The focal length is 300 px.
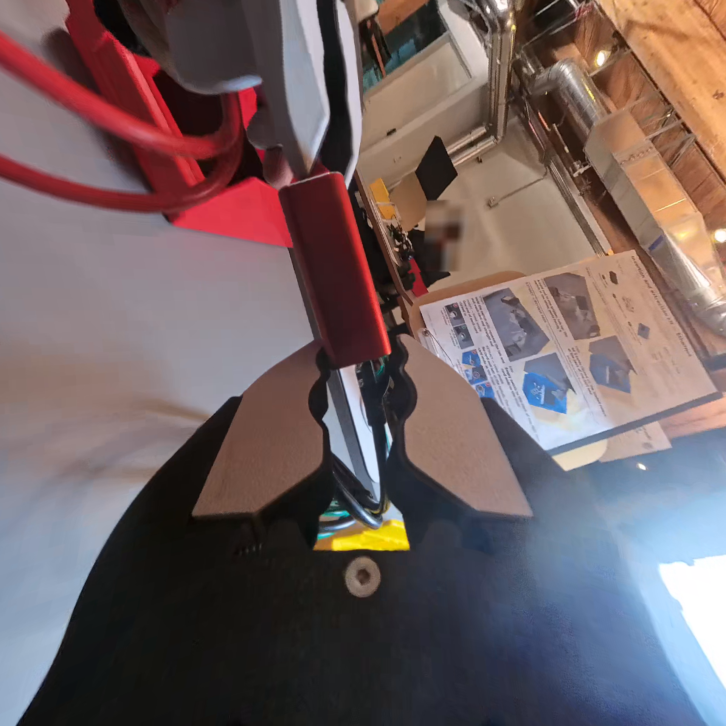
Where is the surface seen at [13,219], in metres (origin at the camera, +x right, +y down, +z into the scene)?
(-0.210, -0.086, 0.183)

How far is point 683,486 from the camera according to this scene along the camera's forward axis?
2.421 m

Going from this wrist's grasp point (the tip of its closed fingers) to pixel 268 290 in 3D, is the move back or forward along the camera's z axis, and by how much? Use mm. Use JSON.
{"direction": "forward", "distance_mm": 276}

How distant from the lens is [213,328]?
0.299m

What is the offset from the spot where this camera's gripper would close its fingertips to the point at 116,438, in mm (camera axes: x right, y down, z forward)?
(-153, 55, 45)

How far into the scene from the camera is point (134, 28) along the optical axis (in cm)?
13.6

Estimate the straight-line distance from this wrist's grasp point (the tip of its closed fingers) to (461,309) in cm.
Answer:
42.9

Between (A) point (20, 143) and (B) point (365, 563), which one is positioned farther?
(A) point (20, 143)

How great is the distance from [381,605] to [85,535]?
195 millimetres

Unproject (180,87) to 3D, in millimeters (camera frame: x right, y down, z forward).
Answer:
(-205, -308, 341)

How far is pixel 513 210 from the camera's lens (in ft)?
14.874

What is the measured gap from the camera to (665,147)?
9.548 ft

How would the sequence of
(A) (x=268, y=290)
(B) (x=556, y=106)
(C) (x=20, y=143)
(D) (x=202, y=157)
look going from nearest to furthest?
(D) (x=202, y=157) < (C) (x=20, y=143) < (A) (x=268, y=290) < (B) (x=556, y=106)

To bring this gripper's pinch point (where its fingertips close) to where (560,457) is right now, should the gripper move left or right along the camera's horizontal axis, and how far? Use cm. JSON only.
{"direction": "right", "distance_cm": 30.2}

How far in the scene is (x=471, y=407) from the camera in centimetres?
9.0

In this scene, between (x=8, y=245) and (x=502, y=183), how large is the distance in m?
5.694

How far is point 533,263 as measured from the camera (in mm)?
4365

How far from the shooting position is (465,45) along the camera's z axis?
14.490 ft

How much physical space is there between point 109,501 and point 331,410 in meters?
0.300

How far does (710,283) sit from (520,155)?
3386mm

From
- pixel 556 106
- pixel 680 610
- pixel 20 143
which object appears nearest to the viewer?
pixel 20 143

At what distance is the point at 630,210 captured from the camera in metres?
2.714

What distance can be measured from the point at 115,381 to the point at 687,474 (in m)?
3.611

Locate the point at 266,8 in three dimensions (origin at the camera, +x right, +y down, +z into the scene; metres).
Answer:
(-0.029, -0.105, 0.090)

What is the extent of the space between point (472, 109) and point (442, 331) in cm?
568.4

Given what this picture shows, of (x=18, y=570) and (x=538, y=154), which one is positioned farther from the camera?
(x=538, y=154)
